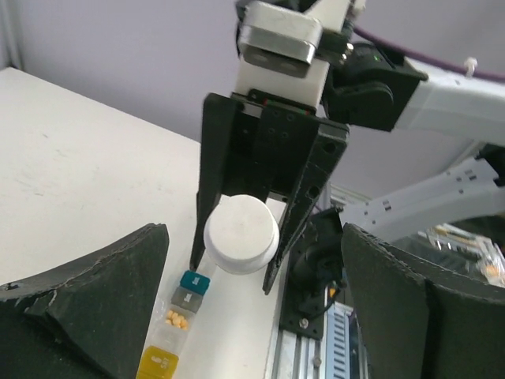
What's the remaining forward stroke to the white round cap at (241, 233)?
1.4 cm in the pointing direction.

